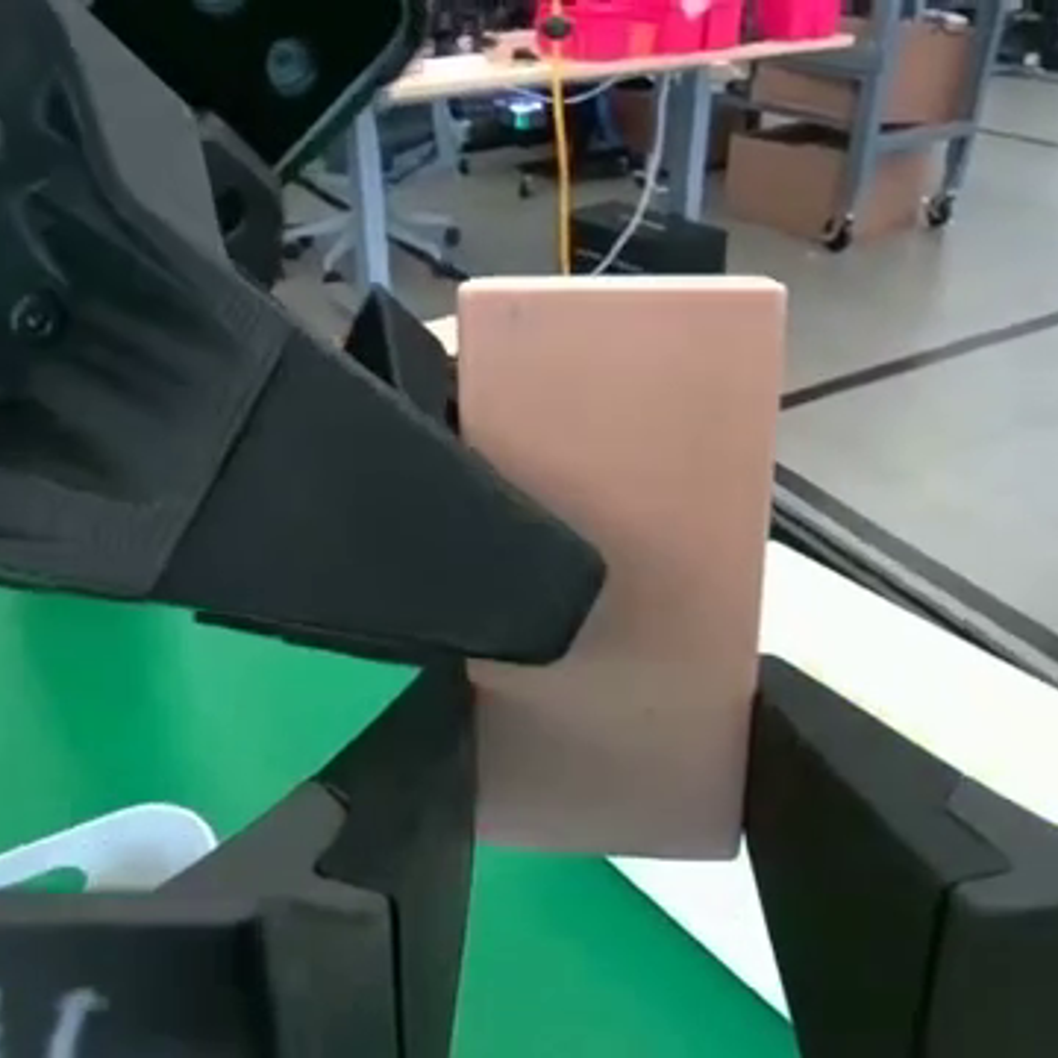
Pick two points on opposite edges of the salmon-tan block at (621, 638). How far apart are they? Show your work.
Real size ≈ 5.8 cm
Endpoints: (621, 280), (621, 853)
Size in pixels = 853 - 280 = 573 px
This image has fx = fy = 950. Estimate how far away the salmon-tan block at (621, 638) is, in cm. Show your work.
Depth = focal length · real size / size in pixels = 950 · 5.8 / 573 = 9.6 cm
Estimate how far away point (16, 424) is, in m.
0.082
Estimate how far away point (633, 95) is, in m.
3.497
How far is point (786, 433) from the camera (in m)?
2.329
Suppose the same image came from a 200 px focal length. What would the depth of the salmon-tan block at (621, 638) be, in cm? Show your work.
Depth = focal length · real size / size in pixels = 200 · 5.8 / 573 = 2.0 cm
